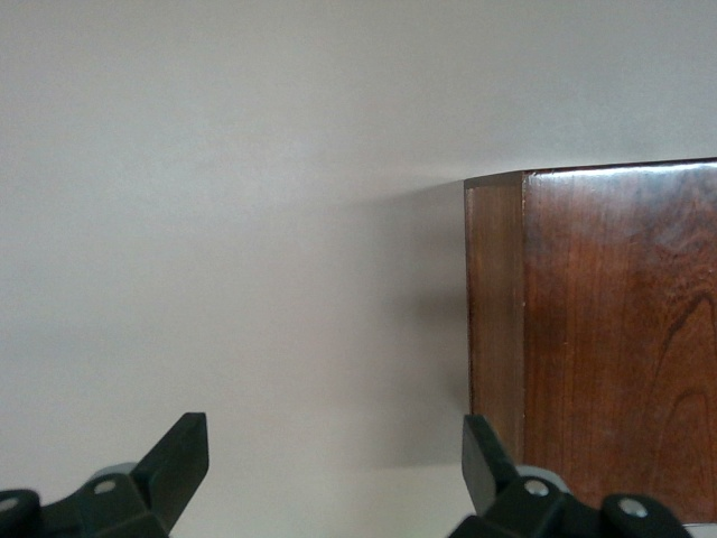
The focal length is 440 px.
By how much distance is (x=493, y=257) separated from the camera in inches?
18.01

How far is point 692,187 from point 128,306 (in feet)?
2.134

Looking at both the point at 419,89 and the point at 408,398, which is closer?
the point at 419,89

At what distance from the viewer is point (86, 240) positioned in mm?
574

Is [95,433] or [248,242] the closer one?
[248,242]

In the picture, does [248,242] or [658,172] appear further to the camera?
[248,242]

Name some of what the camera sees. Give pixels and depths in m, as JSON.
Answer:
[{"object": "box", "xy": [593, 336], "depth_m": 0.380}]

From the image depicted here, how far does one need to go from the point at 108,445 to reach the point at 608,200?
0.704 metres

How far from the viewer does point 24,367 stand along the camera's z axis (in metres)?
0.603

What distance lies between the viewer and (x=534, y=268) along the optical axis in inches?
14.54

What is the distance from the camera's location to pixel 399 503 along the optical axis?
643mm

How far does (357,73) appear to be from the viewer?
542 millimetres

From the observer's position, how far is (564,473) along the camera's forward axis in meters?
0.403

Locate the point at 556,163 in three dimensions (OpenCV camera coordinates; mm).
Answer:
(253, -144, 562)

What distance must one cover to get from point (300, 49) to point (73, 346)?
50.4cm

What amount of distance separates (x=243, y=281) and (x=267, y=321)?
2.45 inches

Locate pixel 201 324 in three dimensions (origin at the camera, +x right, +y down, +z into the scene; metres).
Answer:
(-0.221, 0.069, 0.595)

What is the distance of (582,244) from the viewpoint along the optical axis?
367 mm
